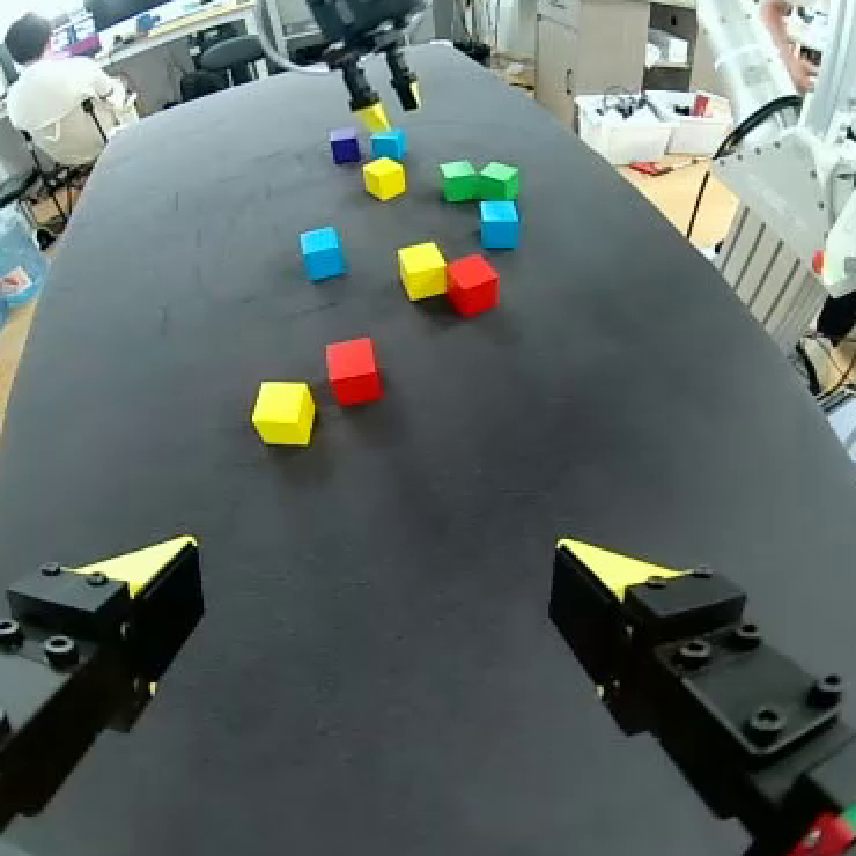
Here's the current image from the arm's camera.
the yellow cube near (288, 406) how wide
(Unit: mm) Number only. 38
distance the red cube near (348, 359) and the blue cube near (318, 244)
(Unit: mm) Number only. 129
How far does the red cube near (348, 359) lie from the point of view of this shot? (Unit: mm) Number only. 319
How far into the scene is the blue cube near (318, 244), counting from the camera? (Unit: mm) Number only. 396
